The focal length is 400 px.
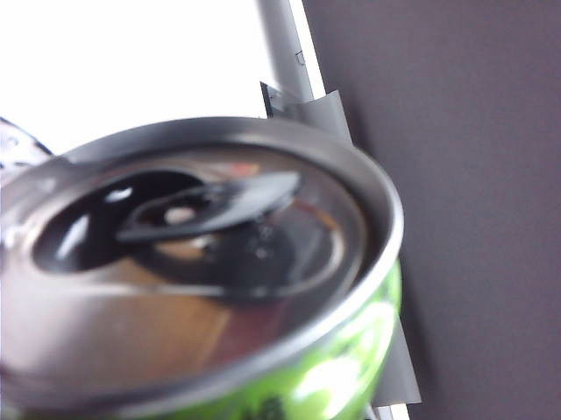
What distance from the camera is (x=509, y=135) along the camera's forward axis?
1.328 ft

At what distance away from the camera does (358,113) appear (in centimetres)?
50.5

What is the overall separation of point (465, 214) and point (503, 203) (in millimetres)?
37

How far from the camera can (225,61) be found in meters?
0.404

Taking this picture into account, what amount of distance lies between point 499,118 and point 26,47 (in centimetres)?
41.0

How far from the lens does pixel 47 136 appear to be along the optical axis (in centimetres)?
22.0

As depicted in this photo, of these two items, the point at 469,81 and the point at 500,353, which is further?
the point at 469,81

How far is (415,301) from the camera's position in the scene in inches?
17.37

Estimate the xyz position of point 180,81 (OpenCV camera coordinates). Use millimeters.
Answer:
(-88, -106, 332)

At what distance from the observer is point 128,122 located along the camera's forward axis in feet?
0.890

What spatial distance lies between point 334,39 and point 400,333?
0.381 m

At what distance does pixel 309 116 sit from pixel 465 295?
0.897ft

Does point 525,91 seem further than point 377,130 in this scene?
No

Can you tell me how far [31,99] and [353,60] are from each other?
15.62 inches

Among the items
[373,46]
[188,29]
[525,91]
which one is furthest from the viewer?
[373,46]

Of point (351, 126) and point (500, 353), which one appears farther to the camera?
point (351, 126)

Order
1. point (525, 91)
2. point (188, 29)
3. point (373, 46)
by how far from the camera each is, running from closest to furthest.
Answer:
point (188, 29), point (525, 91), point (373, 46)

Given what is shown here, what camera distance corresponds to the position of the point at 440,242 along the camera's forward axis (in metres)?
0.432

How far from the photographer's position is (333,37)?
1.761 feet

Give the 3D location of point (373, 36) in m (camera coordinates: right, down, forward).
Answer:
(0.111, -0.217, 0.503)

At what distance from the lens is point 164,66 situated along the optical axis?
0.322 metres

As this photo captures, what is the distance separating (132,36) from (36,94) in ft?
0.350

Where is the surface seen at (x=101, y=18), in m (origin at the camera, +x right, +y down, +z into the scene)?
(-0.129, -0.134, 0.281)
